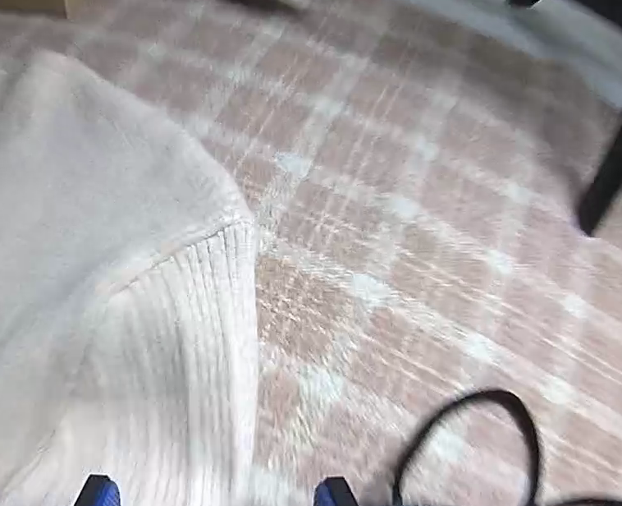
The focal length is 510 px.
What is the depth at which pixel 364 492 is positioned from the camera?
6.37 inches

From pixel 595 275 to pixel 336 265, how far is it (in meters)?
0.13

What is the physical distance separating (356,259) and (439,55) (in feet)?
0.50

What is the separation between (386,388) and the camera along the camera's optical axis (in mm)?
181

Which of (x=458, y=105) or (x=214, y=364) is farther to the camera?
(x=458, y=105)

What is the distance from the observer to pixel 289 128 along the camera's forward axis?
23.8cm

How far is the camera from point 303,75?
25.7cm

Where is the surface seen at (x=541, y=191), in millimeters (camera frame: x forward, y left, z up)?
(236, -117, 35)

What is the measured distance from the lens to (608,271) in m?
0.22

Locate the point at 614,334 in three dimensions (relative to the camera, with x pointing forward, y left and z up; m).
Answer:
(0.203, -0.143, -0.029)

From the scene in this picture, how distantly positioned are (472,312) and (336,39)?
171 mm

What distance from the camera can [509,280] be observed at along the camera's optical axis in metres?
0.21

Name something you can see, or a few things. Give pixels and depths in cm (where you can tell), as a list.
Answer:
- bed (459, 236): 21.7 cm
- black cord (535, 457)

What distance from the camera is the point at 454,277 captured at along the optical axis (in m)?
0.21

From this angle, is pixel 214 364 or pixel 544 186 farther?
pixel 544 186

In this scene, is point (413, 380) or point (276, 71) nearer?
point (413, 380)

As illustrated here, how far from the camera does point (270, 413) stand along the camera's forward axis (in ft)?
0.57

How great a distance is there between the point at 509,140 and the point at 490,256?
7.6cm
